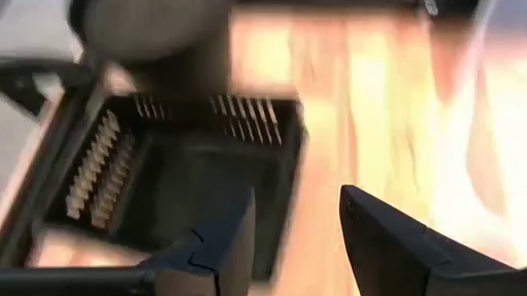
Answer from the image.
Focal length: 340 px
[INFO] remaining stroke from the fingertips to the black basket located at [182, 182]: 5.4 inches.
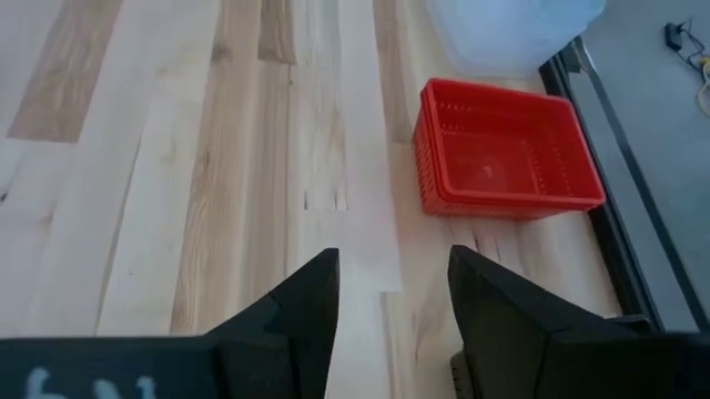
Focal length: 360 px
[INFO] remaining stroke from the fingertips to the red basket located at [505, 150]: 11.2 inches.
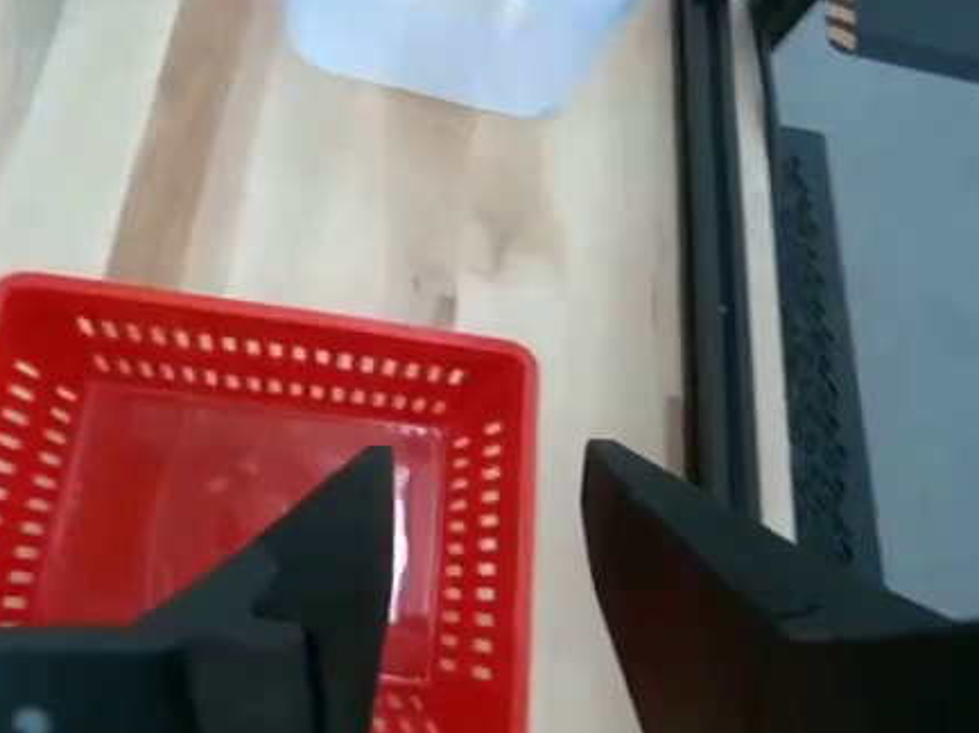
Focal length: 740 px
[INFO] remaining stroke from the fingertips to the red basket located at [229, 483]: 4.8 inches.
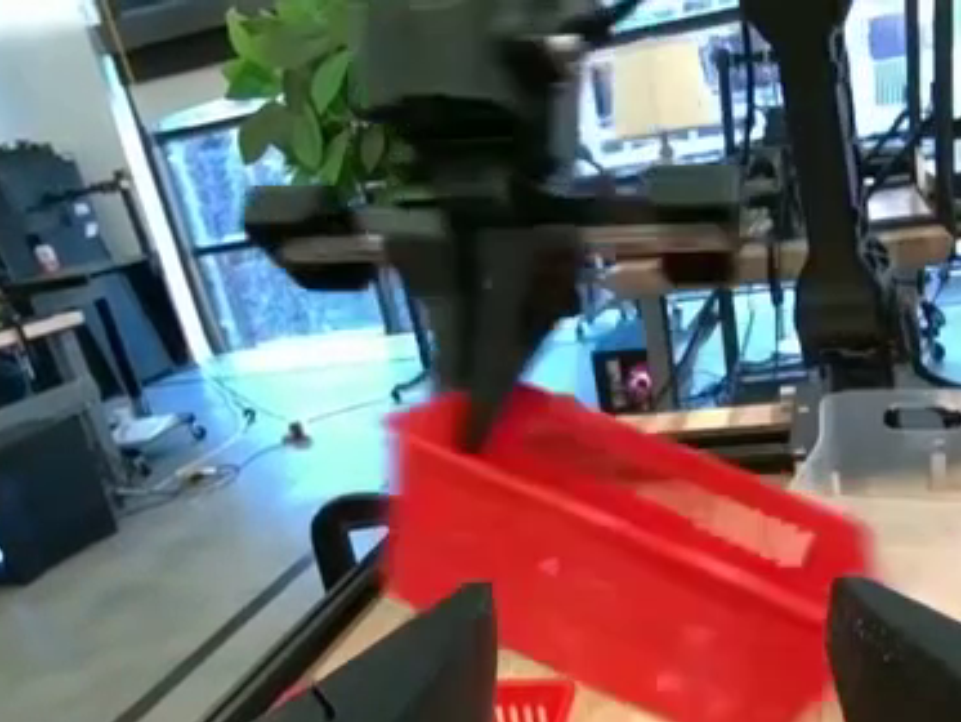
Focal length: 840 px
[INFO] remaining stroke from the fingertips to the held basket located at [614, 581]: 4.3 inches.
